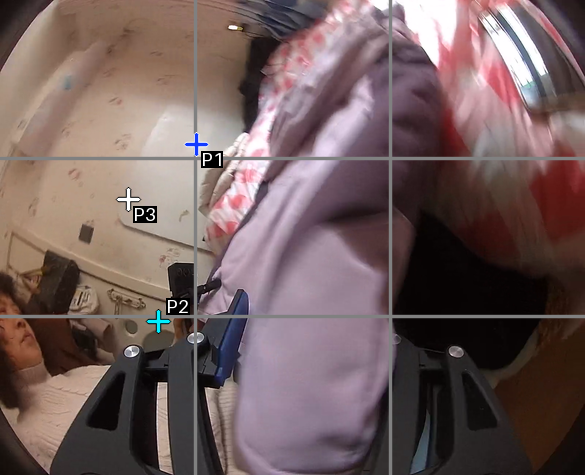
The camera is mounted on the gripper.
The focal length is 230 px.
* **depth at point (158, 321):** 1055 millimeters
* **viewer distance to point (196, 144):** 1159 millimeters
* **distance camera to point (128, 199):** 1008 millimeters
